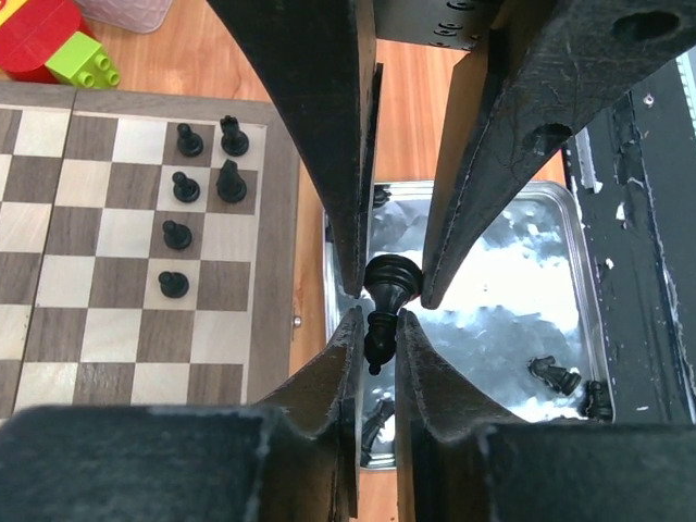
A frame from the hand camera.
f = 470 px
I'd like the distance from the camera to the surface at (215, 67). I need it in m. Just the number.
0.357
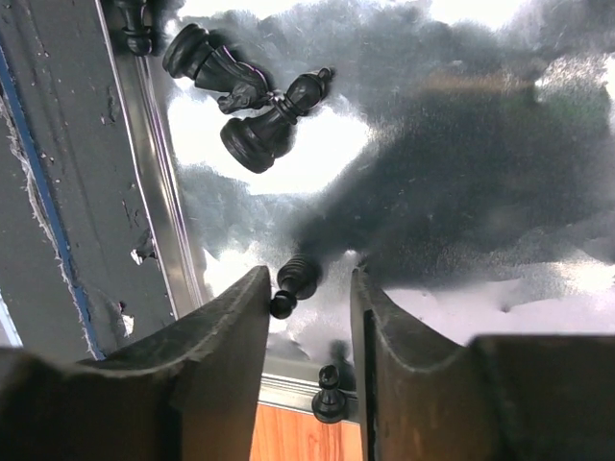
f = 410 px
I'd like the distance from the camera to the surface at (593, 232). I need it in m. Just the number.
0.117
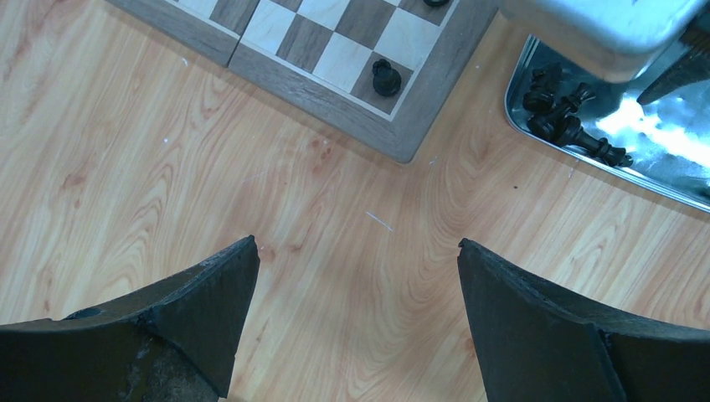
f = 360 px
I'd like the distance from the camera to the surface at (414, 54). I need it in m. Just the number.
0.224
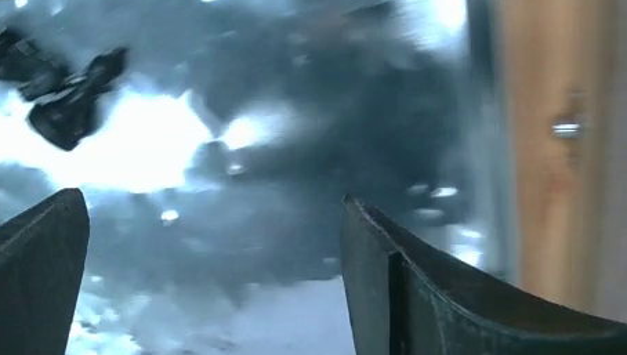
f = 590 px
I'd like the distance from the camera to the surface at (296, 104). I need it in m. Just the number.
0.191
